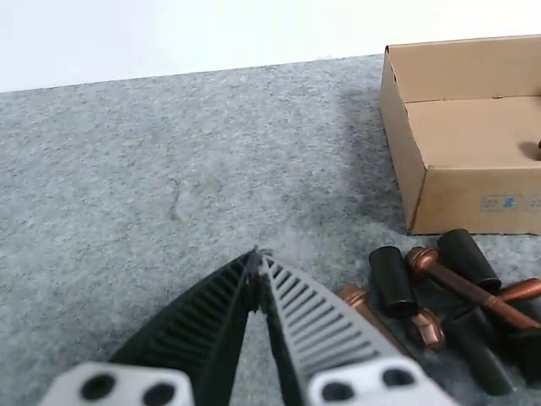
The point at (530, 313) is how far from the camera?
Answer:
About 7.0 inches.
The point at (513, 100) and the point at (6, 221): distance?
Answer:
About 16.1 inches.
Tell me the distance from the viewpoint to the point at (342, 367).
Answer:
About 3.2 inches.
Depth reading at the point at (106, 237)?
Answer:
About 10.2 inches.
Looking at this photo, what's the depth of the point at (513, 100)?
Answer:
About 12.4 inches.
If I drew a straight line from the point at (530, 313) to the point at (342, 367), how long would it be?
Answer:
About 5.6 inches.
